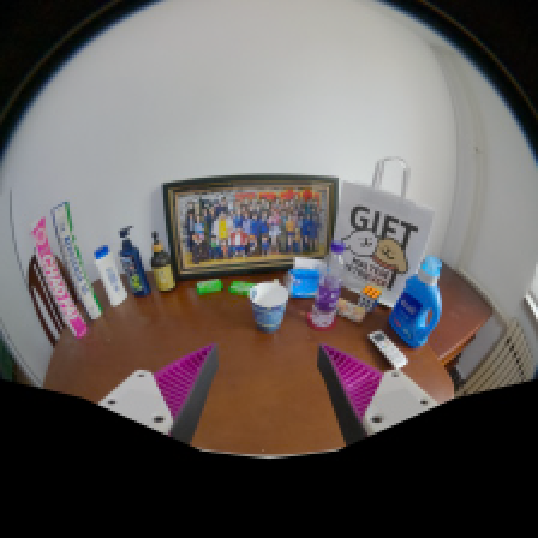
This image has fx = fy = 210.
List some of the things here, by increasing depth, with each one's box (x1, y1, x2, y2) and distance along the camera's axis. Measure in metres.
- blue detergent bottle: [389, 257, 442, 348], 0.432 m
- purple plastic bottle: [307, 240, 346, 329], 0.462 m
- white remote control: [367, 331, 408, 370], 0.475 m
- white bottle: [94, 245, 127, 307], 0.487 m
- dark blue pump bottle: [120, 226, 151, 298], 0.533 m
- white gift bag: [334, 156, 435, 307], 0.535 m
- blue and white cup: [250, 281, 288, 334], 0.535 m
- brown bottle: [151, 231, 175, 291], 0.612 m
- green small box: [197, 279, 223, 295], 0.644 m
- blue tissue pack: [288, 269, 319, 298], 0.646 m
- green small box: [228, 281, 255, 295], 0.652 m
- framed group photo: [163, 175, 339, 279], 0.677 m

